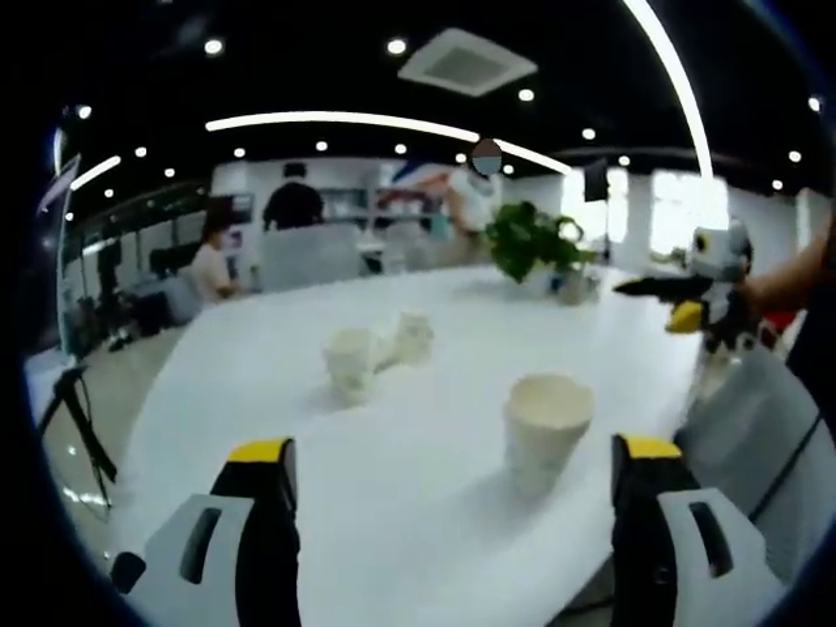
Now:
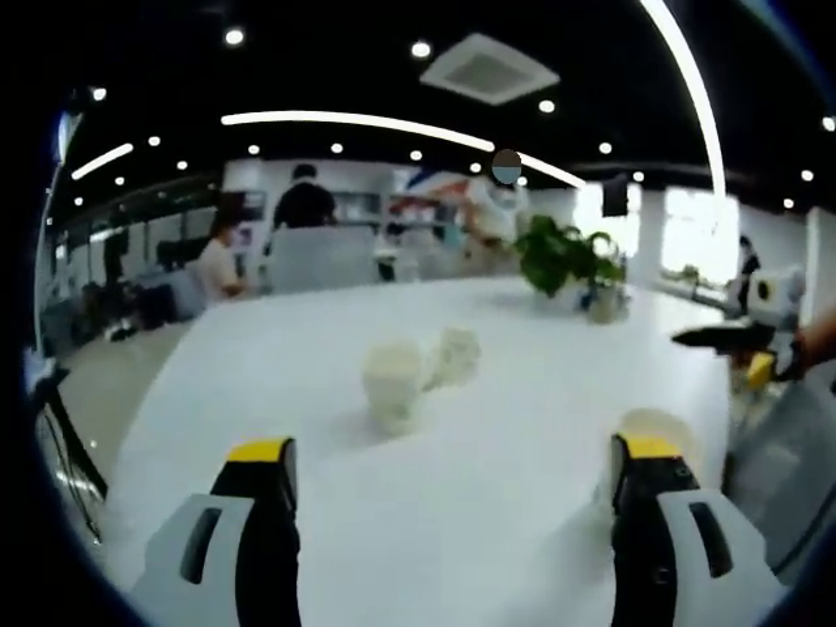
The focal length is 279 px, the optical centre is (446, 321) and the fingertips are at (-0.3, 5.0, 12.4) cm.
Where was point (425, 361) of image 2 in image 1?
[376, 342]
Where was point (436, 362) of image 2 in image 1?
[392, 344]
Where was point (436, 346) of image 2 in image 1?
[394, 330]
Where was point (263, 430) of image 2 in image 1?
[255, 422]
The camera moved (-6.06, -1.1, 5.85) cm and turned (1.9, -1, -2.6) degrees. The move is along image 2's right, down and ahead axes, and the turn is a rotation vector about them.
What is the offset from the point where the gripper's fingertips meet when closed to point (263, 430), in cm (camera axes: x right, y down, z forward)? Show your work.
Same point in image 1: (255, 422)
Lens distortion: too large to triangulate
Depth ~ 26.0 cm
Right of the camera ~ -21.7 cm
Down from the camera ~ 12.9 cm
From the fingertips = (right, down, depth) - fingertips = (-21.7, 12.9, 26.0) - (-0.3, 5.0, 12.4) = (-21.4, 7.9, 13.6) cm
Between the fingers? no
